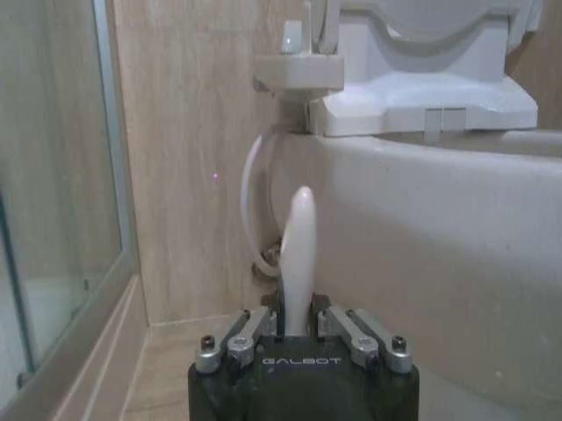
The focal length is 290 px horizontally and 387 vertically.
Is it the surface at (412, 134) or the toilet brush at (300, 254) that's farther from the camera?

surface at (412, 134)

The surface at (371, 189) from the surface at (399, 232), distance, in inches?

2.0

distance camera the surface at (153, 259)
Answer in inches.

28.5

From this vantage point, how far off is the surface at (371, 189), in inches?

12.7

